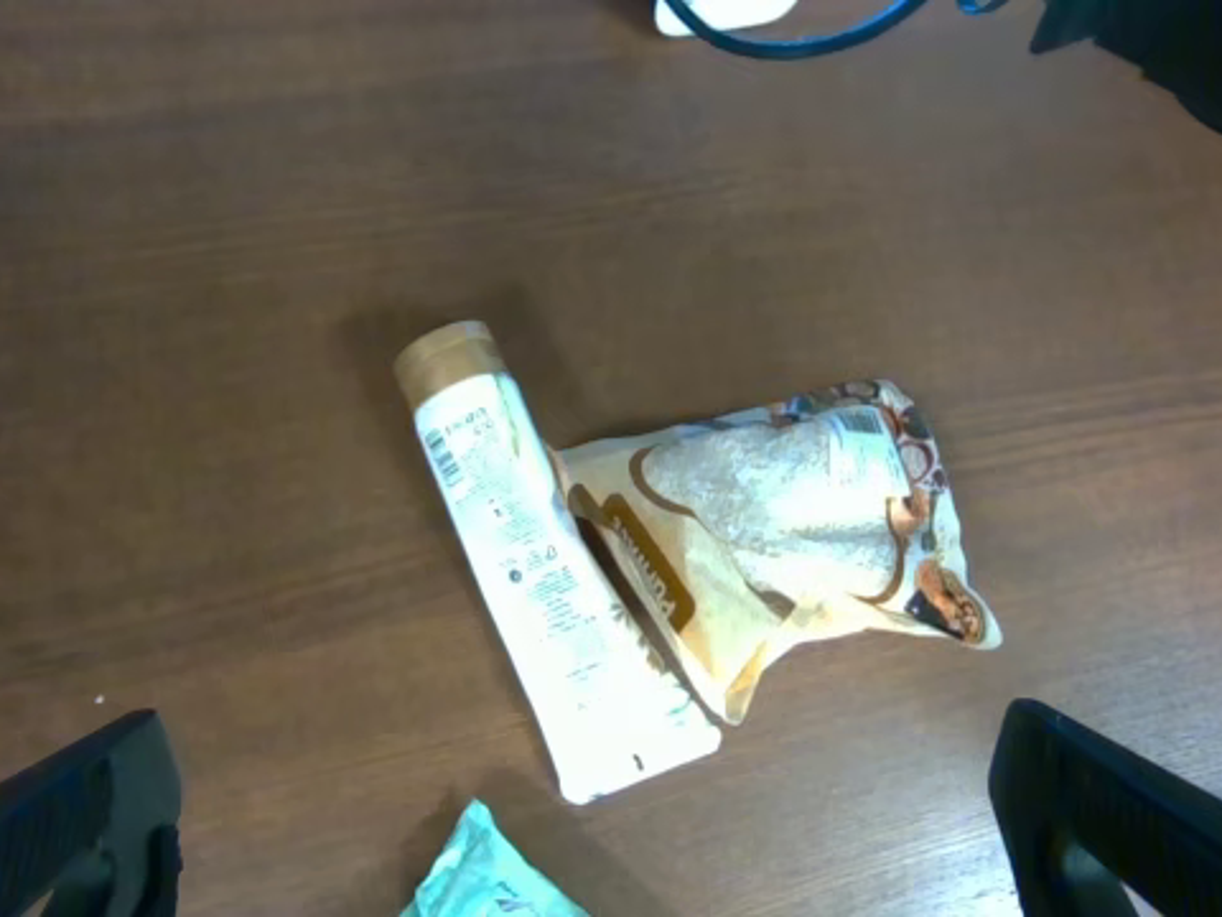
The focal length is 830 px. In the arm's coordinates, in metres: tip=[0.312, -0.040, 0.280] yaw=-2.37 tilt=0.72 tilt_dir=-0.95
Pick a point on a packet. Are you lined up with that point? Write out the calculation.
Packet: pixel (772, 510)
Going straight down, the gripper lands at: (502, 697)
Offset right in the picture ≈ 0.121 m
Offset up in the picture ≈ 0.084 m
Picture right, in the arm's axes = (cos(yaw), sin(yaw)) = (cos(-2.37), sin(-2.37)) = (-0.717, -0.697)
Picture up, in the arm's axes = (-sin(yaw), cos(yaw)) = (0.697, -0.717)
Move = offset right · picture right + offset up · picture up = 0.121 · (-0.717, -0.697) + 0.084 · (0.697, -0.717) = (-0.028, -0.145) m
Goal = tip + move = (0.312, -0.040) + (-0.028, -0.145) = (0.284, -0.185) m
Length of the move = √((-0.028)² + (-0.145)²) = 0.148 m
Lined up (within 0.02 m)? 0.148 ≥ 0.02, so no
